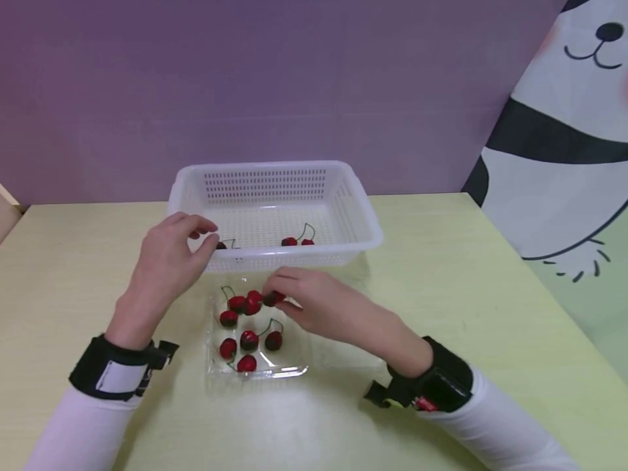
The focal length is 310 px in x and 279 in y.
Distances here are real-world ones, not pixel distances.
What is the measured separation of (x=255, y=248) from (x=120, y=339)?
1.011 feet

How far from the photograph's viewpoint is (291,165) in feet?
2.110

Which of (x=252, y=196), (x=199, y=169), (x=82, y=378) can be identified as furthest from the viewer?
(x=252, y=196)

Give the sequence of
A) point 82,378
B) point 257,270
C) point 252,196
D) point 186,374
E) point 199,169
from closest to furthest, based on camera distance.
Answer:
point 82,378 → point 186,374 → point 257,270 → point 199,169 → point 252,196

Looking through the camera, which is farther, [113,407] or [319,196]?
[319,196]

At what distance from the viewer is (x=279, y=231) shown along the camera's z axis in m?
0.631

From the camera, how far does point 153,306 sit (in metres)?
0.311

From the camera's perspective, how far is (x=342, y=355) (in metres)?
0.430

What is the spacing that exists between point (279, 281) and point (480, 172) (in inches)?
23.47

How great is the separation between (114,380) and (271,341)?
0.687 ft

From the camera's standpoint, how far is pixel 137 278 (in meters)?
0.320

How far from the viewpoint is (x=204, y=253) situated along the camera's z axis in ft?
1.211

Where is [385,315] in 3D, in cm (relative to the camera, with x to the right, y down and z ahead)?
(7.6, 9.5, 34.9)

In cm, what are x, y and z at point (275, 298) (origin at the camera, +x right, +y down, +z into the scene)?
(-4.8, 8.7, 38.9)

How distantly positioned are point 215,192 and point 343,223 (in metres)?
0.276

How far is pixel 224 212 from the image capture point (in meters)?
0.653

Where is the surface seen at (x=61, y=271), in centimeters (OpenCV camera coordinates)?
(-43.9, 6.9, 49.8)

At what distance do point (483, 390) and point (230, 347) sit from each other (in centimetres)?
30.3

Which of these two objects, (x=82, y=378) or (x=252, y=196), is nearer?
(x=82, y=378)

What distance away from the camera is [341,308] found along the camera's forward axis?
0.332 m

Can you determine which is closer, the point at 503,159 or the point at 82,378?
the point at 82,378

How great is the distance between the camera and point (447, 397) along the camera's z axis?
334 mm

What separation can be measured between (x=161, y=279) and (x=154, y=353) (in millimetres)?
91
